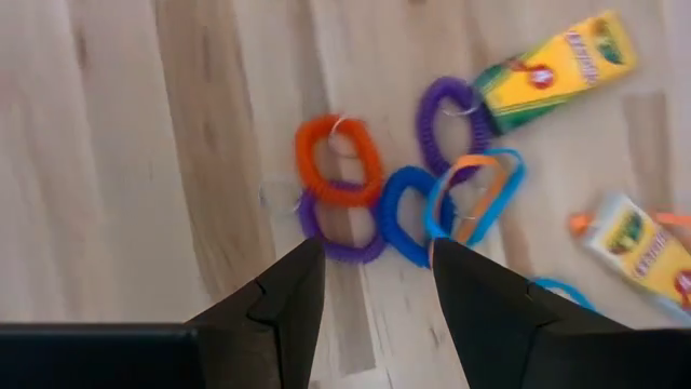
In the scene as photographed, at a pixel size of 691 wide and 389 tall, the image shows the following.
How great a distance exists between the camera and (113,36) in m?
0.19

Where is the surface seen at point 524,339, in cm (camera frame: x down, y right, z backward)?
(2.5, 3.1, -6.1)

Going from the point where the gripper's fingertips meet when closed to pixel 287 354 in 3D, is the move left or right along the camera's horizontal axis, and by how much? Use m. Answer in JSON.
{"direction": "left", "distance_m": 0.021}

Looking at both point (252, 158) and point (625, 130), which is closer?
point (252, 158)

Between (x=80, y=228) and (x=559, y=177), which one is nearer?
(x=80, y=228)

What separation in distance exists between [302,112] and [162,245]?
107mm

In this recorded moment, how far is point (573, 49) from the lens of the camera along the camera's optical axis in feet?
0.67

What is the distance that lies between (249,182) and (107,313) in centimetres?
10.5

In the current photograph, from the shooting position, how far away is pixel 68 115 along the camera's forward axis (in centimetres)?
18.7

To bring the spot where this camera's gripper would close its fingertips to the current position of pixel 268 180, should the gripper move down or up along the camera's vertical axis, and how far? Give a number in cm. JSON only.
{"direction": "up", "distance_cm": 2.8}

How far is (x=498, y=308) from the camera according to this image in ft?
0.23

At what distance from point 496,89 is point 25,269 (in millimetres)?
276

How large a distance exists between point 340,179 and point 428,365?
0.12 m

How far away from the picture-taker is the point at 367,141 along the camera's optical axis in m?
0.20

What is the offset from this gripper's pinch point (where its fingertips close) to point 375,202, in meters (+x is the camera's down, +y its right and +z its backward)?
(-0.016, 0.005, -0.083)

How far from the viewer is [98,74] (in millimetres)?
189

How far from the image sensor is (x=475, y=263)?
8.5cm

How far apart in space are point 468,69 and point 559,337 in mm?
189

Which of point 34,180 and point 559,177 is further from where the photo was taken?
point 559,177

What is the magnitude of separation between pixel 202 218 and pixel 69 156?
0.256ft

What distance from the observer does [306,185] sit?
0.19 meters

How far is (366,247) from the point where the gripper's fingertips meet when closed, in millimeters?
88

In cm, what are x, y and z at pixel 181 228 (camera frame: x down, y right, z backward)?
(1.7, -9.2, -19.3)

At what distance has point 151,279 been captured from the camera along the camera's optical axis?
0.19 meters

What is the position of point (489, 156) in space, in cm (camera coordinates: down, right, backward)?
(-2.4, 8.3, -20.5)
